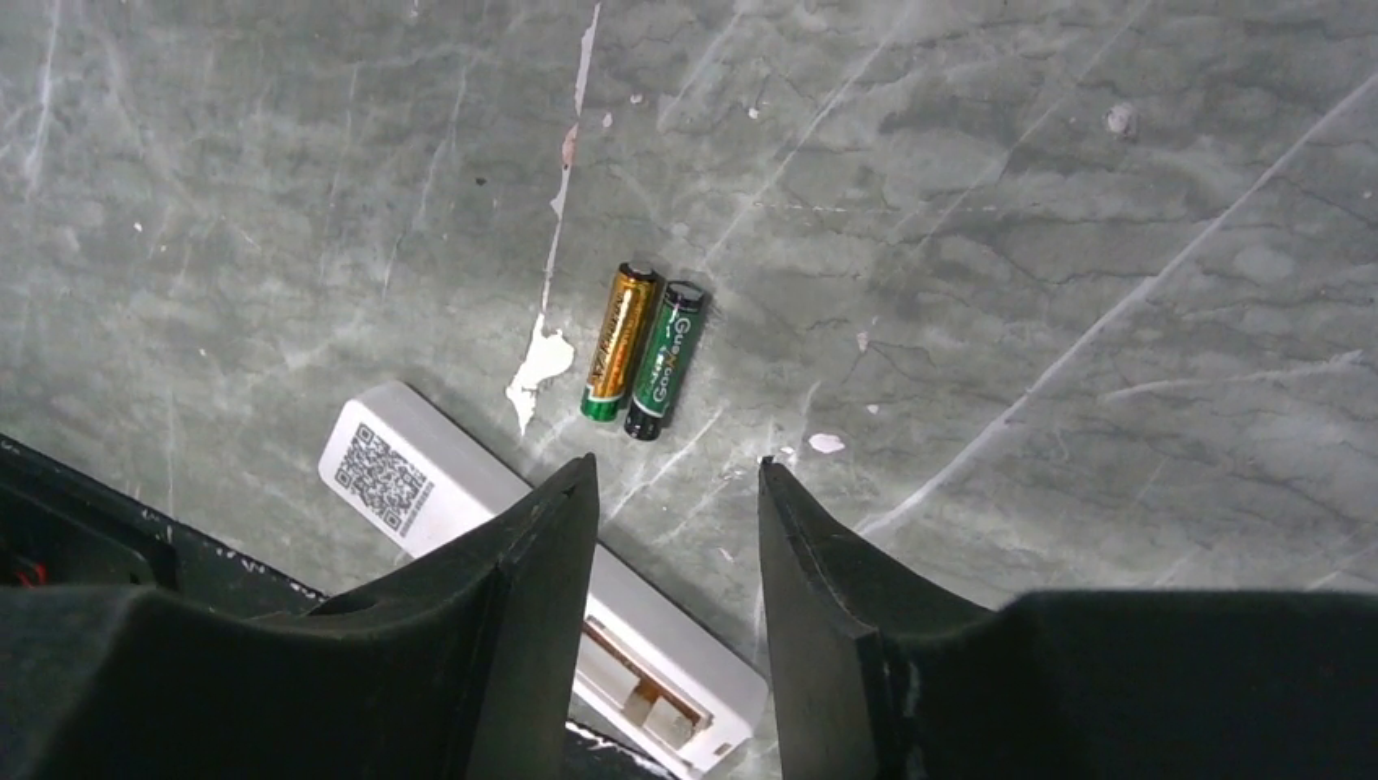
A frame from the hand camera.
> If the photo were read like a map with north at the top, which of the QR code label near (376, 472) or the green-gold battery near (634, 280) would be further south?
The QR code label
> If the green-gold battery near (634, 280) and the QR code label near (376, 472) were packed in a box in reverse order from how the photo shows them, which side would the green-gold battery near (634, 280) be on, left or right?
Left
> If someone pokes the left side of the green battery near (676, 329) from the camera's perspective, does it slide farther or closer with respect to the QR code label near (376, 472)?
Farther
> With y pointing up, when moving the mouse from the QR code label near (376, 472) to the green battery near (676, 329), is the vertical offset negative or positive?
Positive
